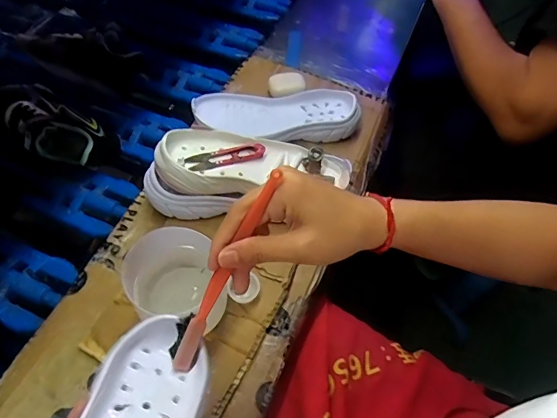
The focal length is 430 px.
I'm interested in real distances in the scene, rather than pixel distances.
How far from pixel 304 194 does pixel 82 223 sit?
0.408m

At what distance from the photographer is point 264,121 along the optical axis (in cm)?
63.5

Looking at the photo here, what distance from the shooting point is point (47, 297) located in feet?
1.676

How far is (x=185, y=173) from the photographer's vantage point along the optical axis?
473 millimetres

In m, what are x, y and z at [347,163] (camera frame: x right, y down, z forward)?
(0.088, -0.059, 0.546)

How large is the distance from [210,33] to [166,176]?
18.29 inches

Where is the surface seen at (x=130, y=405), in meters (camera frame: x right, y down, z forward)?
(-0.099, 0.132, 0.285)

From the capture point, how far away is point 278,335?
0.467 metres

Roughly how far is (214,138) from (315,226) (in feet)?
0.913

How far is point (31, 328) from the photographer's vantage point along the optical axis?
0.493 metres

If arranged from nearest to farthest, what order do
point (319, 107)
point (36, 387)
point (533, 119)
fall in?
point (36, 387), point (533, 119), point (319, 107)

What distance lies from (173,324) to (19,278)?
0.304 m

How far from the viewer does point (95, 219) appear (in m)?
0.583

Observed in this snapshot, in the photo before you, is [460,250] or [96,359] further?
[96,359]

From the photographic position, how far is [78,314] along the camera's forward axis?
18.33 inches

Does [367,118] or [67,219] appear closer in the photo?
[67,219]

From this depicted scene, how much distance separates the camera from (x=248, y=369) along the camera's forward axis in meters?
0.440

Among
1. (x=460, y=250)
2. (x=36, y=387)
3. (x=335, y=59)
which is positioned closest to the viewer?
(x=460, y=250)

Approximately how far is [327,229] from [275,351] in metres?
0.224

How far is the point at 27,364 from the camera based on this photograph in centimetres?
43.6

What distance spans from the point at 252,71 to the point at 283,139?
6.70 inches

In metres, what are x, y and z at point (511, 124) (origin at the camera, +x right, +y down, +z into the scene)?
(0.311, -0.113, 0.569)

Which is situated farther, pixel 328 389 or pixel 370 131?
pixel 370 131
